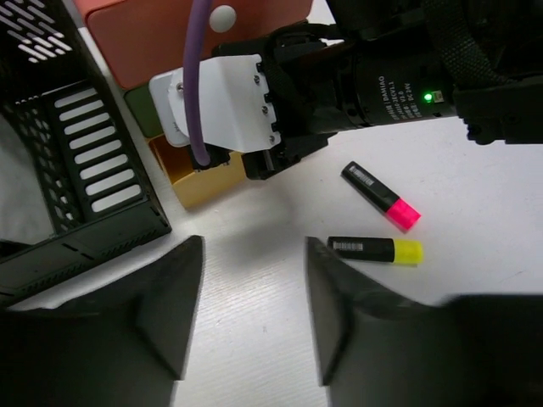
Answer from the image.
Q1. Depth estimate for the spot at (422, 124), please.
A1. ~45.4 centimeters

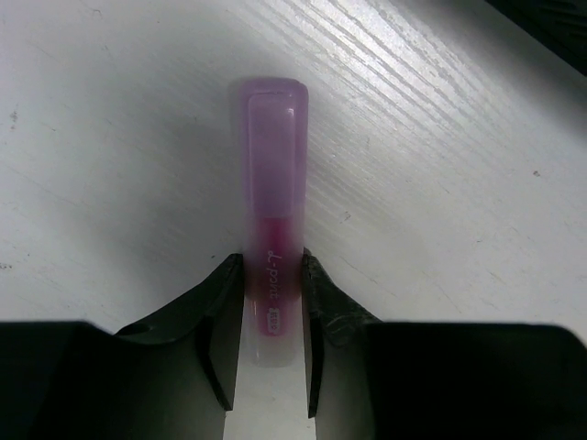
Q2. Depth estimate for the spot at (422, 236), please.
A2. ~14.8 centimeters

